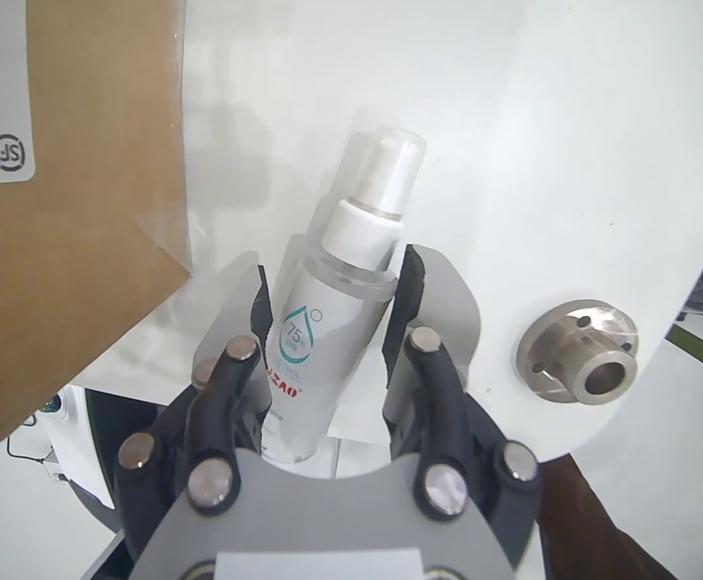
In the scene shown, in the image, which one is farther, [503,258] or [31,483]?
[31,483]

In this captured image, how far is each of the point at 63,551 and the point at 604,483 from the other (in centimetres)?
217.4

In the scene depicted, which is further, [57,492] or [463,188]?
[57,492]

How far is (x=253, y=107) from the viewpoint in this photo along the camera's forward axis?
115 millimetres

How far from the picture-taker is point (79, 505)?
3.551 ft

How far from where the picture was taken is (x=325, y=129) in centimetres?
11.9

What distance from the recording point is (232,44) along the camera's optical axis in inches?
4.17

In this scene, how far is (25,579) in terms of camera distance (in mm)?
1211

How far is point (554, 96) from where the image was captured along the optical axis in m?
0.115

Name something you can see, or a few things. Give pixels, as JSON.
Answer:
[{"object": "brown cardboard box", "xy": [74, 215]}, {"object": "white plastic spray bottle", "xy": [362, 208]}]

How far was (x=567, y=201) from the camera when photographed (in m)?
0.131

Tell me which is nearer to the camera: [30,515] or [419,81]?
[419,81]

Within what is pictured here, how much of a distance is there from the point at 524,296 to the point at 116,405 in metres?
0.708

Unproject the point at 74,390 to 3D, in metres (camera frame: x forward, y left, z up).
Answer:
(0.490, 0.472, -0.173)

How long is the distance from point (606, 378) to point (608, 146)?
101 mm

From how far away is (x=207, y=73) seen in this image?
0.362 feet

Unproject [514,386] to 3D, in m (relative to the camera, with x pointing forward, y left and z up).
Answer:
(0.167, -0.085, -0.051)

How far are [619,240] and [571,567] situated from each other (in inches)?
24.09
